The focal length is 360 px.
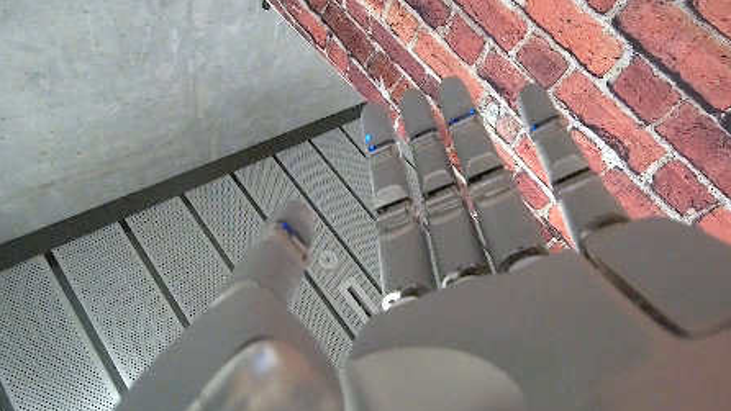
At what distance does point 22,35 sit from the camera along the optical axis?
0.878 m

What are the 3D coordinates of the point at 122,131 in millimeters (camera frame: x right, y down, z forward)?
(-745, -215, 1229)

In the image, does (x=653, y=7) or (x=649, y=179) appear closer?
(x=653, y=7)

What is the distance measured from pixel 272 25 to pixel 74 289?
1.004m

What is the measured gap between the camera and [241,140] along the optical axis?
1.622 meters

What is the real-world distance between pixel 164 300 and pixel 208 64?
29.05 inches

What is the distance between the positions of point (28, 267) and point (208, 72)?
78.2 centimetres

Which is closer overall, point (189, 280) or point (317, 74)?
point (189, 280)

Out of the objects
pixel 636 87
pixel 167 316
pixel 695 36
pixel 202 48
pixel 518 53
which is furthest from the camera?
pixel 167 316

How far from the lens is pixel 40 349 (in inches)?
47.21

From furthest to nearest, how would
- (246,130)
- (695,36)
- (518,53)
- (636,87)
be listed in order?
(246,130)
(518,53)
(636,87)
(695,36)

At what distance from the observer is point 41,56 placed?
0.934m

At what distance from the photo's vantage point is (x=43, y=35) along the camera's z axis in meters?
0.902

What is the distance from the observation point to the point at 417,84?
815mm

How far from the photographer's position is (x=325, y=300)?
144.5 cm

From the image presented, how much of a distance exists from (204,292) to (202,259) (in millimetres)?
115

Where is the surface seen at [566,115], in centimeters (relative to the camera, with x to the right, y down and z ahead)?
(35.0, -14.4, 59.0)

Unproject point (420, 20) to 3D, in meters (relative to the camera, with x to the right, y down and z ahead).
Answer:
(0.117, -0.354, 0.732)

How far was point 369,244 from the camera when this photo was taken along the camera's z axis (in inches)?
62.83

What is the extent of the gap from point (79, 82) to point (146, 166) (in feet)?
1.333

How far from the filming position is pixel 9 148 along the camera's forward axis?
105.2 centimetres

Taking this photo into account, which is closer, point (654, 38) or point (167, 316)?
point (654, 38)

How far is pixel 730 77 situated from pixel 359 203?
4.496 feet
